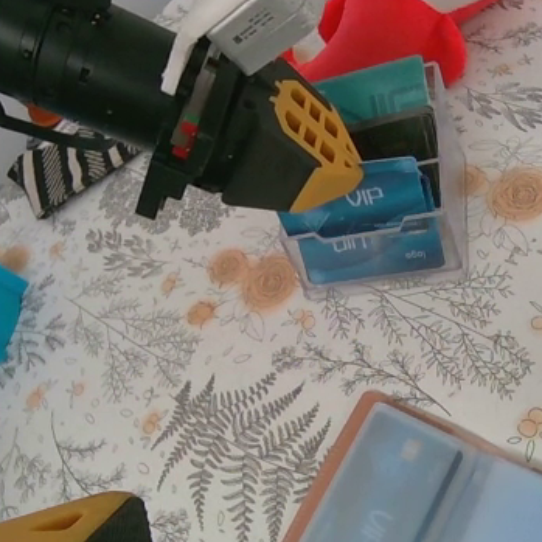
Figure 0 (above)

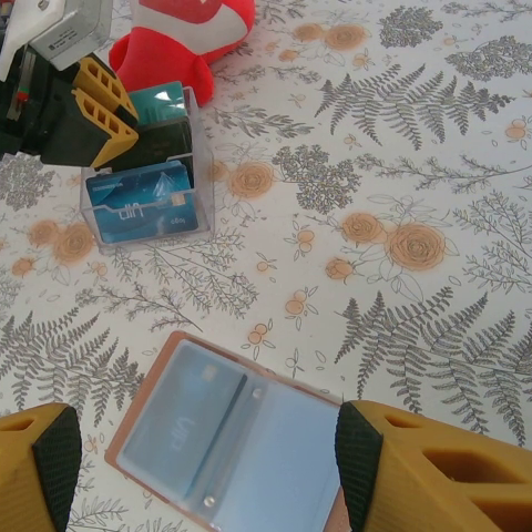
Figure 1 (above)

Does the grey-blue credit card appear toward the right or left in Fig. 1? left
